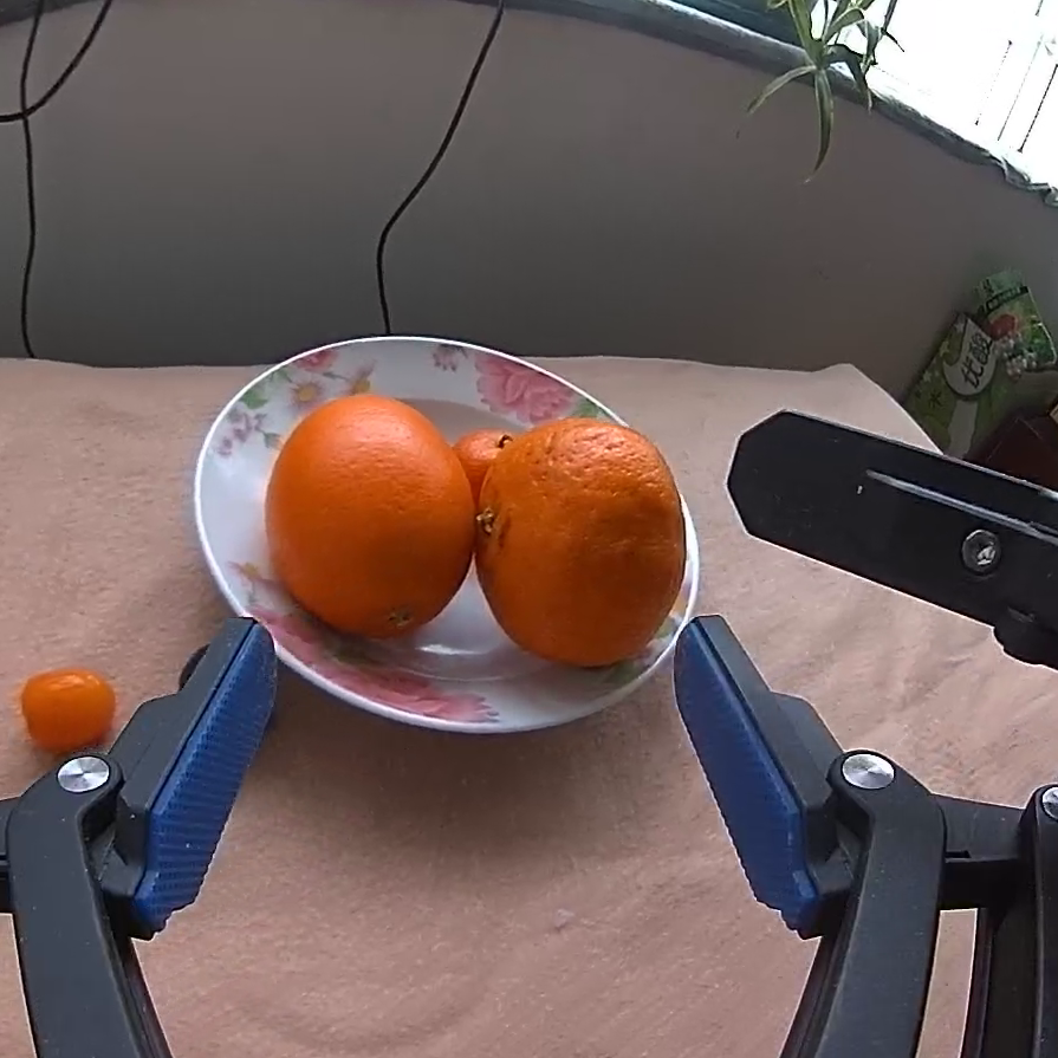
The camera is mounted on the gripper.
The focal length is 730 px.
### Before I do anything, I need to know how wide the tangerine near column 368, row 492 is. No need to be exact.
About 6 centimeters.

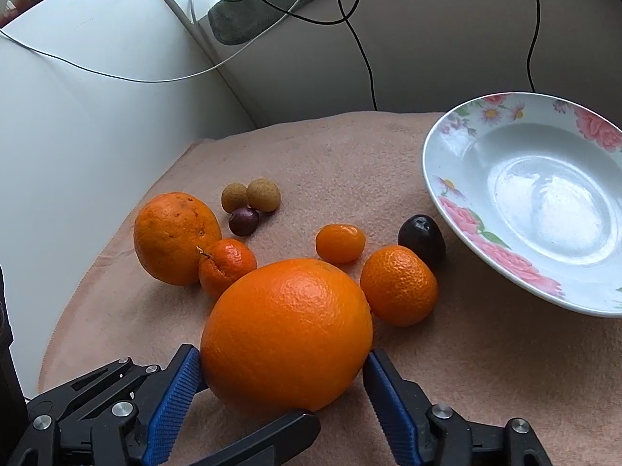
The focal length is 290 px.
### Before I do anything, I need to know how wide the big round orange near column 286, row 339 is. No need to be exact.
About 7 centimeters.

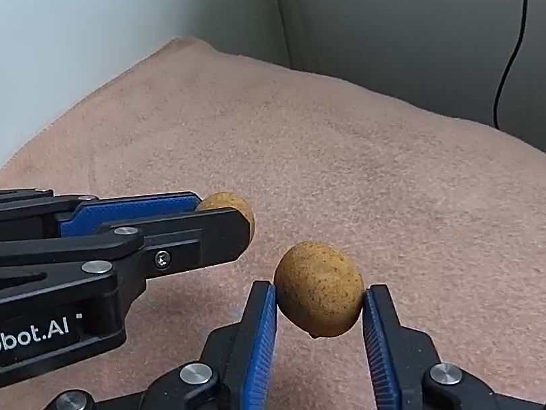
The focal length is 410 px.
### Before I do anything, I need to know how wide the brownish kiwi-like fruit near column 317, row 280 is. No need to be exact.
About 3 centimeters.

